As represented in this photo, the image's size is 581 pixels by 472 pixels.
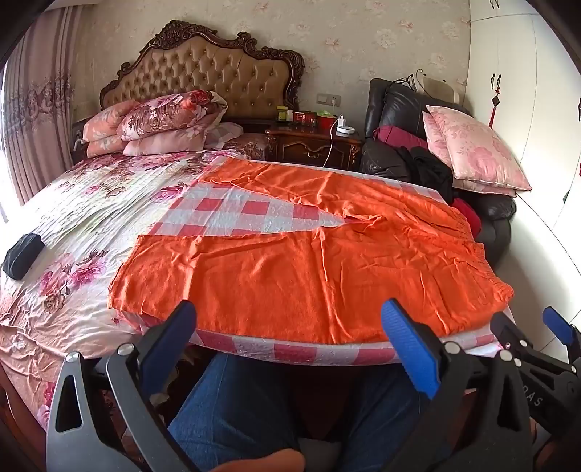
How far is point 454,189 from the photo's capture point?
0.86 meters

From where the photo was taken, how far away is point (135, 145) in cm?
114.2

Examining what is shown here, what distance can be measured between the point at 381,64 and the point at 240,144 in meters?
1.20

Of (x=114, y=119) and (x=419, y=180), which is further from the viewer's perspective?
(x=114, y=119)

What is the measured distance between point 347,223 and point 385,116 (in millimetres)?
1119

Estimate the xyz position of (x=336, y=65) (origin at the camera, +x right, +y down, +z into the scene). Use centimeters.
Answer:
(33.7, -125.8, 123.8)

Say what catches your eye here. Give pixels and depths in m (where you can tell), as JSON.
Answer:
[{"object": "red-and-white checked cover", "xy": [236, 208], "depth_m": 0.495}, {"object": "tufted headboard", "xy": [206, 73], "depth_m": 1.304}, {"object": "tabletop", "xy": [290, 353], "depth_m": 0.274}, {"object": "small dark case", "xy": [21, 255]}, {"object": "orange pants", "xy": [309, 268], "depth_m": 0.372}, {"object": "bed", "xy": [72, 225]}]

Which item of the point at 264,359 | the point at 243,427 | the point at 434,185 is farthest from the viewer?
the point at 434,185

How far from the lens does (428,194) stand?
2.170ft

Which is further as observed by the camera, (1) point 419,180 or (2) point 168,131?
(2) point 168,131

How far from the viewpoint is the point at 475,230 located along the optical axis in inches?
27.78

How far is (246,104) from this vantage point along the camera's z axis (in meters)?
1.44

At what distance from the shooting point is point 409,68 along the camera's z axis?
3.660 feet

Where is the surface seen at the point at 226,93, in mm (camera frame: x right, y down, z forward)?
(-486, -1120, 1403)

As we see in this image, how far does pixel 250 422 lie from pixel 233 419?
0.074 feet

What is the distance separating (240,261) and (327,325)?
17.9 cm

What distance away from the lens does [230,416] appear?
230 mm

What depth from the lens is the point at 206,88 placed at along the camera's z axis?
1388 mm
